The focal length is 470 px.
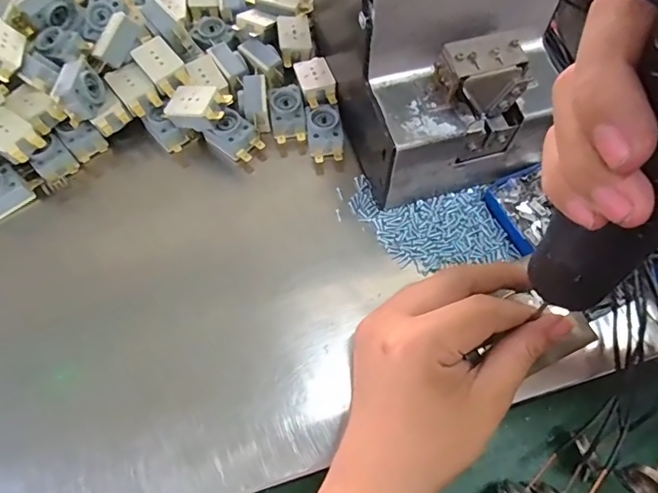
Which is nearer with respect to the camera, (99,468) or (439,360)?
(439,360)

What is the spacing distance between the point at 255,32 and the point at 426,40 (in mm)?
165

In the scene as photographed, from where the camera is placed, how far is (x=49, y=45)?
14.43 inches

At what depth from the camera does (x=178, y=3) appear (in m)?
0.41

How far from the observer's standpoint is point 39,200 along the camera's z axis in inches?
14.44

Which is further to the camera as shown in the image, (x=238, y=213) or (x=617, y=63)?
(x=238, y=213)

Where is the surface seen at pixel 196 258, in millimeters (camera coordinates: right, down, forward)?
(-150, 13, 537)

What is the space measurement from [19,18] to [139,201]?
185 millimetres

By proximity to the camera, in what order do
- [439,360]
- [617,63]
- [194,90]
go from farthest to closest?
[194,90] > [439,360] > [617,63]

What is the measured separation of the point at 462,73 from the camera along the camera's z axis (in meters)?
0.27

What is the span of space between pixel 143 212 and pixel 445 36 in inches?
13.81

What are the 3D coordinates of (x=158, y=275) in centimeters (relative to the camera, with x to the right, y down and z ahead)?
(-18.0, 3.1, 50.1)

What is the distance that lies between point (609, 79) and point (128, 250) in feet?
1.49

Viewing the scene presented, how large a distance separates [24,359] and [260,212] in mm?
294

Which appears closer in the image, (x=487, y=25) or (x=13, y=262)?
(x=487, y=25)

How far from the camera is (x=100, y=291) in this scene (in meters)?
0.45

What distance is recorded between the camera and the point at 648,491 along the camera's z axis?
0.27 meters

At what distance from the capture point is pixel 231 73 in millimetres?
374

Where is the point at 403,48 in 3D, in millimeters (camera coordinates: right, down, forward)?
(45, -119, 283)

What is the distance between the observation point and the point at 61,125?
35.5 centimetres

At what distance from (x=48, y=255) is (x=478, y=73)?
37.6 cm

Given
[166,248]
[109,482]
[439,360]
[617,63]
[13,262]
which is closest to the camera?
[617,63]

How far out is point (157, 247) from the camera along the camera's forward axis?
19.92 inches
